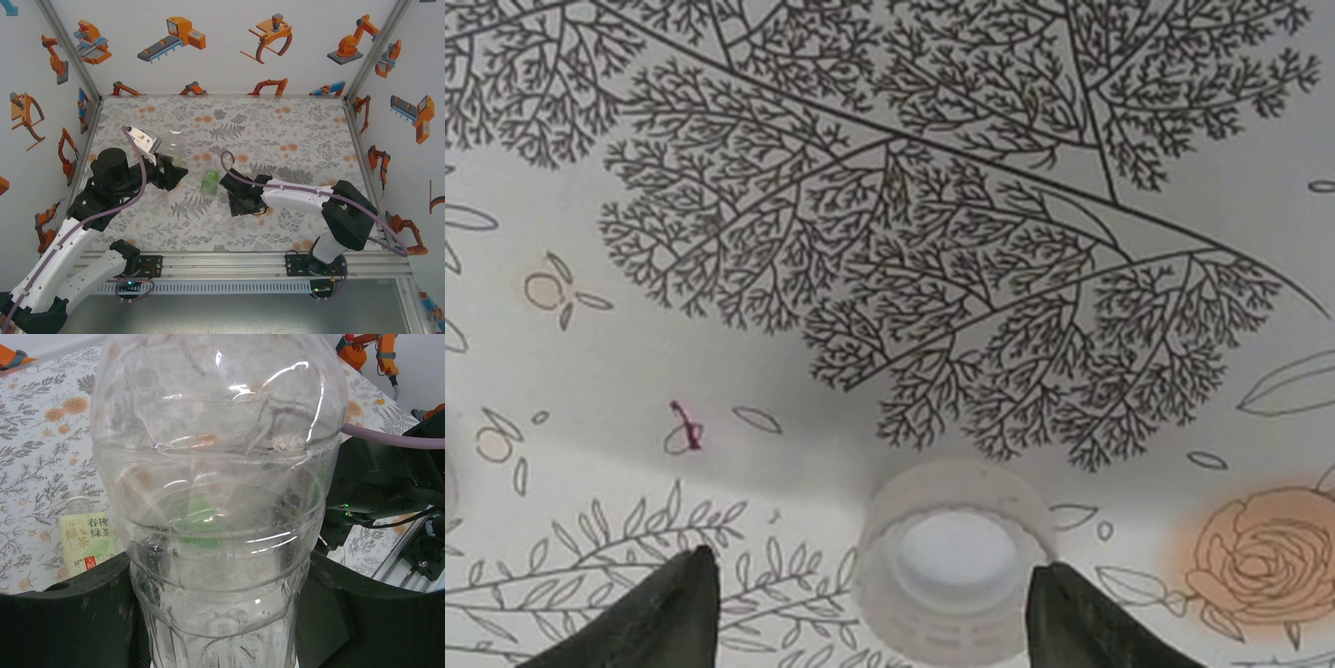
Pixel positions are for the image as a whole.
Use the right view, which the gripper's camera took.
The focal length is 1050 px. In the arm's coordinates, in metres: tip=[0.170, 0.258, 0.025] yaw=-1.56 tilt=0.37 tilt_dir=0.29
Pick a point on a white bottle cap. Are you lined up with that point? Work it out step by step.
White bottle cap: at (951, 554)
Spot straight below the gripper: (875, 553)
Gap right in the image ≈ 0.011 m
Gap up in the image ≈ 0.000 m
Image right, in the arm's axes = (cos(yaw), sin(yaw)) = (cos(-1.56), sin(-1.56)) = (0.011, -1.000)
Image up, in the arm's axes = (-sin(yaw), cos(yaw)) = (1.000, 0.011)
Move = gap right · image right + gap up · image up = 0.011 · (0.011, -1.000) + 0.000 · (1.000, 0.011) = (0.000, -0.011) m
New position = tip + move = (0.170, 0.258) + (0.000, -0.011) = (0.170, 0.247) m
Length of the move = √(0.000² + (-0.011)²) = 0.011 m
Lined up (within 0.02 m)? 0.011 < 0.02, so yes
